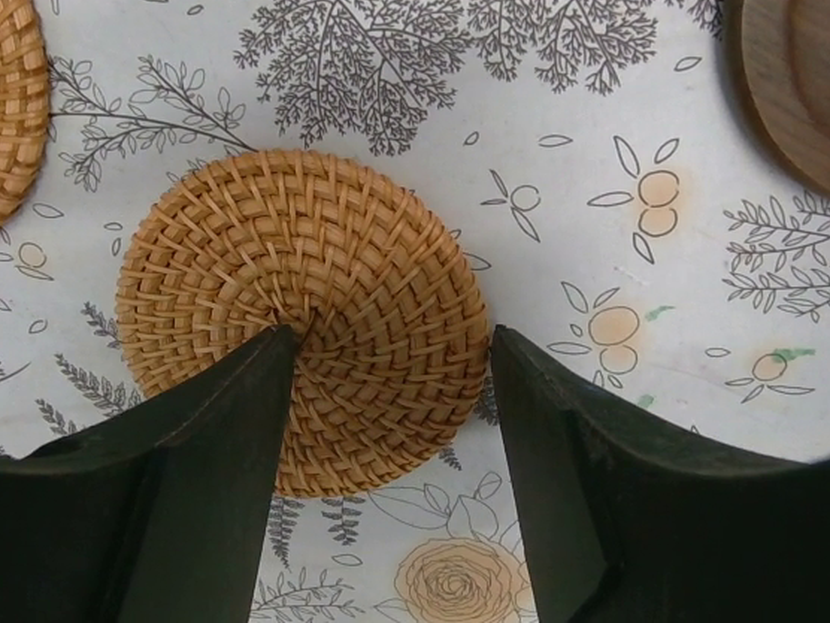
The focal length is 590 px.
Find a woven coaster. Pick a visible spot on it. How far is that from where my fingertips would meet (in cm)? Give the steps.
Where the fingertips would meet: pixel (391, 340), depth: about 14.9 cm
Woven coaster: pixel (308, 241), depth: about 14.3 cm
Ahead = object depth - fingertip depth = 14.3 - 14.9 = -0.6 cm
Right of the fingertips: about -2.0 cm
Down from the fingertips: about -2.5 cm
Straight-line distance = sqrt(ahead^2 + right^2 + down^2) = sqrt((-0.6)^2 + (-2.0)^2 + (-2.5)^2) = 3.3 cm
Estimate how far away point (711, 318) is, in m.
0.149
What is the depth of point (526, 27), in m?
0.130
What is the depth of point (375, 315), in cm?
14.8
